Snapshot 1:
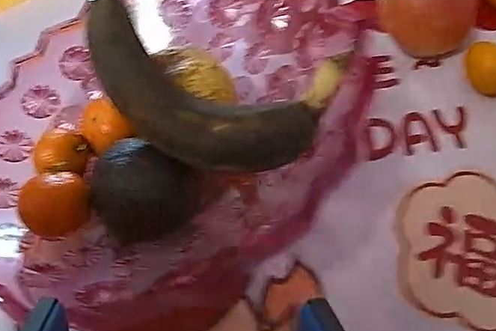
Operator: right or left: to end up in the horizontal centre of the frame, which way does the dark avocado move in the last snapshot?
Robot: Right
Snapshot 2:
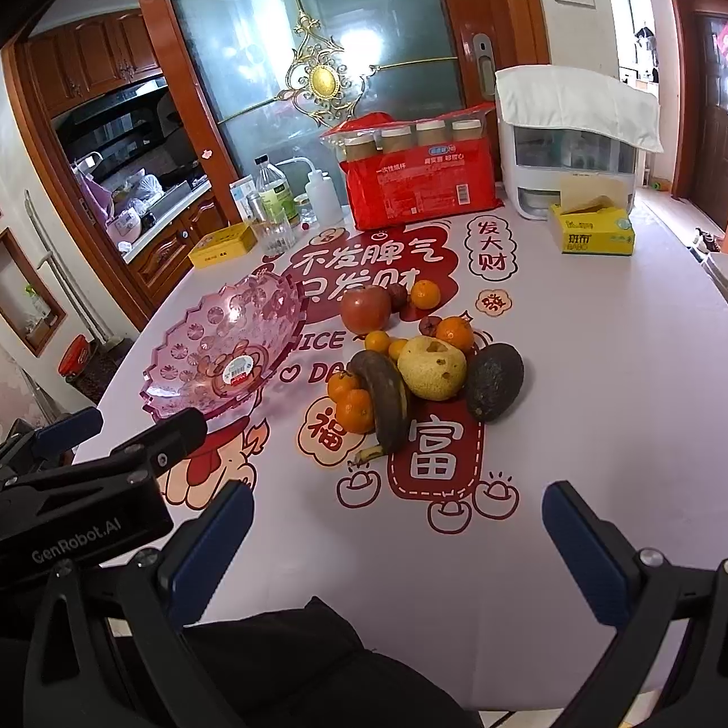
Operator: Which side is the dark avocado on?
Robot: Right
